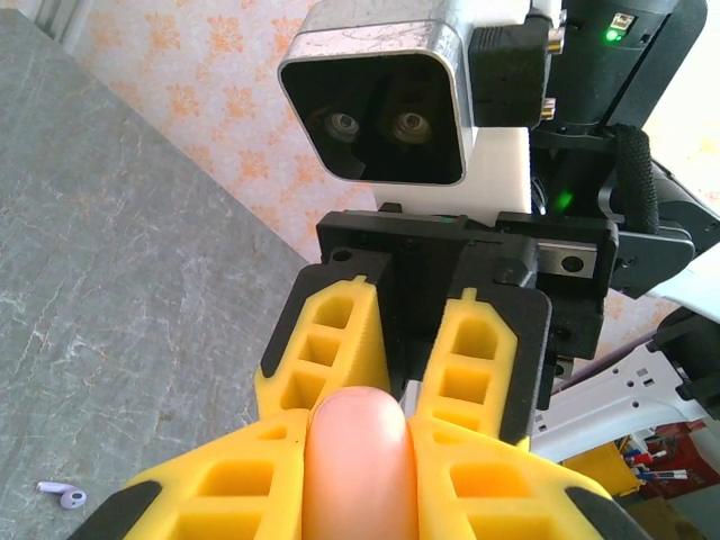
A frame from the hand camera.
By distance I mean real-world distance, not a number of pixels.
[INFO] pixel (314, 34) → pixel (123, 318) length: 0.410 m
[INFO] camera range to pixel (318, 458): 0.075 m
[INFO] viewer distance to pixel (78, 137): 0.532 m
